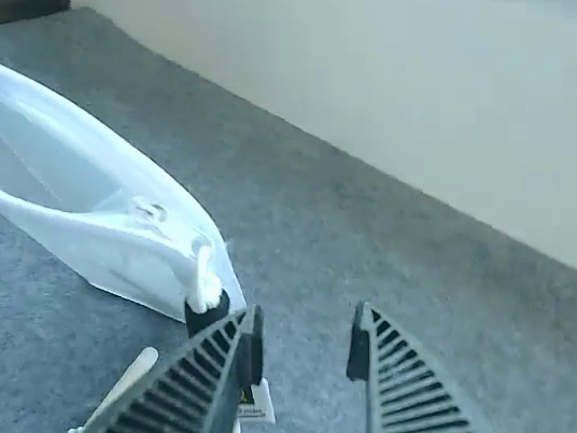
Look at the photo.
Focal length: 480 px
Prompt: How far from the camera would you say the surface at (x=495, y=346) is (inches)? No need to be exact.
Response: The camera is 15 inches from the surface at (x=495, y=346).

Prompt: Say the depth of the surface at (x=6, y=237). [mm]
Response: Estimated at 381 millimeters.

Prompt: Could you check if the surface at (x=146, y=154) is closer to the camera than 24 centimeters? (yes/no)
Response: no

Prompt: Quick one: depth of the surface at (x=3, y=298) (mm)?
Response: That's 340 millimeters.

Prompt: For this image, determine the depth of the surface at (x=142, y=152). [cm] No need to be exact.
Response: The camera is 49 centimeters from the surface at (x=142, y=152).

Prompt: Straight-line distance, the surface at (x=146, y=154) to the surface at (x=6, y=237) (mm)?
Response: Just about 152 millimeters.

